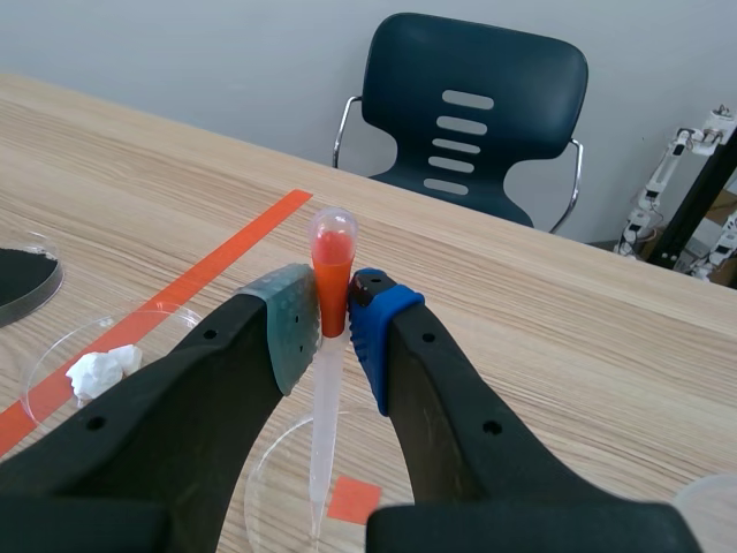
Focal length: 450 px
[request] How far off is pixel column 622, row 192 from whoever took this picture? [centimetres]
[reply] 150.9 centimetres
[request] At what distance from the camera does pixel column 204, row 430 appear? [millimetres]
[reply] 79 millimetres
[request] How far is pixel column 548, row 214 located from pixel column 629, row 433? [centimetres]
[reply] 121.2 centimetres
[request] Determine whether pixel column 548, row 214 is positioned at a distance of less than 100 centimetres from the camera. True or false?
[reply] False
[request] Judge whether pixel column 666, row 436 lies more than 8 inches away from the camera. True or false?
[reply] True
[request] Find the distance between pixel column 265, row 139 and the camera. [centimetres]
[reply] 106.3 centimetres
